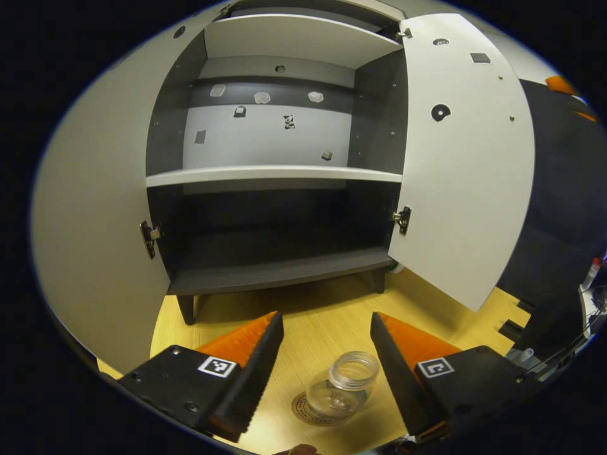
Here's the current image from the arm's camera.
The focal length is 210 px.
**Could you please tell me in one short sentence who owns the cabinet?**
I'm sorry, but the photo can't show who owns the cabinet.

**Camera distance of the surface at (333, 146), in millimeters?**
559 mm

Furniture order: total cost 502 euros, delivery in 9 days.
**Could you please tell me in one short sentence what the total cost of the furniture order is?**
The total cost of the furniture order is 502 euros.

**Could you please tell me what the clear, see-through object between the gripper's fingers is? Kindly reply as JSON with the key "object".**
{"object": "jar"}

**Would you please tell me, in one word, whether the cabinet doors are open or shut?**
Open

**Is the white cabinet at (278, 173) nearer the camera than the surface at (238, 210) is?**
yes

